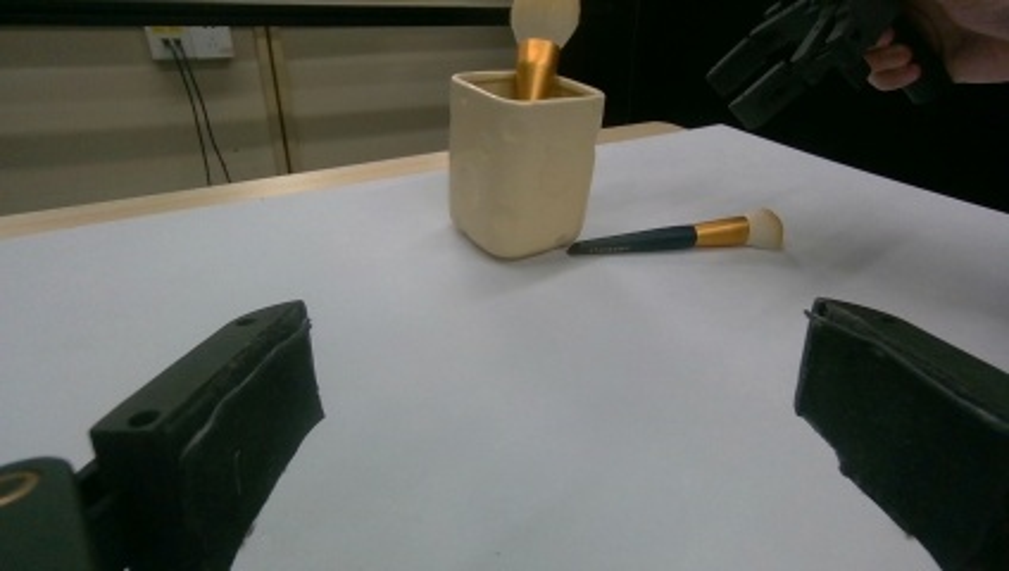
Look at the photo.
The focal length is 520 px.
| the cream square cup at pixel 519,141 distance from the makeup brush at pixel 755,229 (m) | 0.206 |
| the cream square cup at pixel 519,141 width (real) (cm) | 9.6 |
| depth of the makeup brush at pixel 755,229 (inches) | 15.4 |
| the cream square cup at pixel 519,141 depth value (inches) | 12.0 |
